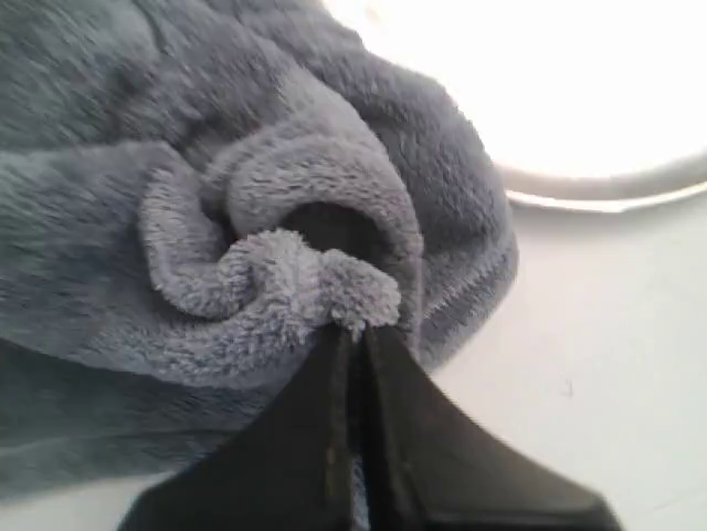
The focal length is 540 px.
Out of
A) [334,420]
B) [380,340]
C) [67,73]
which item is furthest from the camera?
[67,73]

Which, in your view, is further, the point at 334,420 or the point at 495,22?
the point at 495,22

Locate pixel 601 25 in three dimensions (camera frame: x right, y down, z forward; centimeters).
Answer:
(9.8, -8.4, 21.5)

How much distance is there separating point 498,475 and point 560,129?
0.596 ft

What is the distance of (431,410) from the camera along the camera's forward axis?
0.261ft

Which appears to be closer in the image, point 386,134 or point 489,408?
point 386,134

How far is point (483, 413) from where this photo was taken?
0.22 metres

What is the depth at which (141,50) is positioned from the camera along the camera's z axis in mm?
148

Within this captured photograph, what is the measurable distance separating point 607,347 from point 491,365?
0.153ft

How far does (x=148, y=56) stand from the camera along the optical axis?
14.9 centimetres

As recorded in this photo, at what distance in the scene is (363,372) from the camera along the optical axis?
0.338 feet

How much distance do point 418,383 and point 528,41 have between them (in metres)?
0.17

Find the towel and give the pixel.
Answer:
(276, 277)

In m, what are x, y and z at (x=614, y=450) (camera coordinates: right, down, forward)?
(0.105, 0.084, 0.219)

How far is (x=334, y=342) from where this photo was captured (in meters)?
0.10

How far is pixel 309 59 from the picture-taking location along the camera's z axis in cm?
16.1

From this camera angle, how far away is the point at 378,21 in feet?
0.70

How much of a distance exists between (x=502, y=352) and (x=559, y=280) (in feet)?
0.12
